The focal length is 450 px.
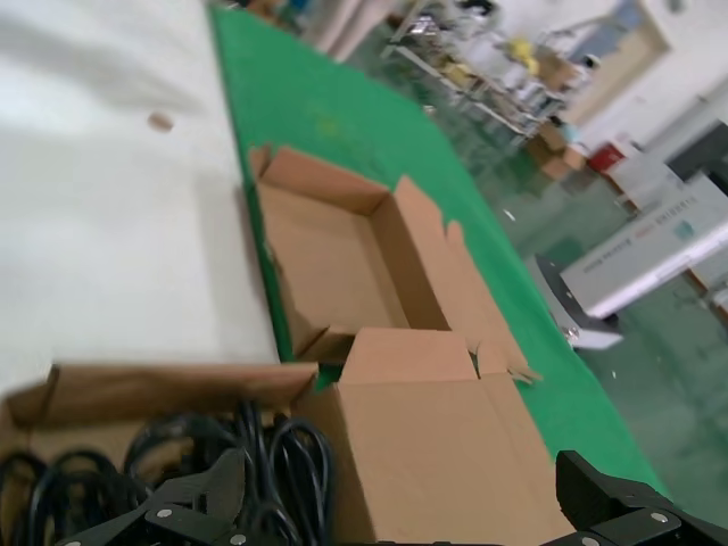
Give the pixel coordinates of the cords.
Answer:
(273, 454)

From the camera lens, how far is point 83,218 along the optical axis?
366 mm

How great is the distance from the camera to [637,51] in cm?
555.6

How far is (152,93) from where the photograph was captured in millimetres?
520

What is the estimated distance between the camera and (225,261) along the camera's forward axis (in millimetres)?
431

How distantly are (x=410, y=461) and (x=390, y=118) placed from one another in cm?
75.8

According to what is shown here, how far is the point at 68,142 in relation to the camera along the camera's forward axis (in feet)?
1.322

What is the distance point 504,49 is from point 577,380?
14.490ft

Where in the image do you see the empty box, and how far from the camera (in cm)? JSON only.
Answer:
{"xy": [331, 263], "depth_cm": 52.1}

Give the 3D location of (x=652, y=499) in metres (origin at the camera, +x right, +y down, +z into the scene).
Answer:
(0.070, 0.055, 0.108)

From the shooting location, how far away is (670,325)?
4359 mm

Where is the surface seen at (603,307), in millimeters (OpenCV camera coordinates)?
(1288, 174, 2408)

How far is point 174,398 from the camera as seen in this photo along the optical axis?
0.291 metres

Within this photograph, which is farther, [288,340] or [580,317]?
[580,317]

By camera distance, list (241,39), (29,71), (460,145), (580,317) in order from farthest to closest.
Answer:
(460,145)
(580,317)
(241,39)
(29,71)

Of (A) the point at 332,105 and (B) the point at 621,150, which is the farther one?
(B) the point at 621,150

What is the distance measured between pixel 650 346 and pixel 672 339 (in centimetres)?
73.4

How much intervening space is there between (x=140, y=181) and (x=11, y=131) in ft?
0.340

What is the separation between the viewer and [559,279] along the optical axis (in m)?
2.492
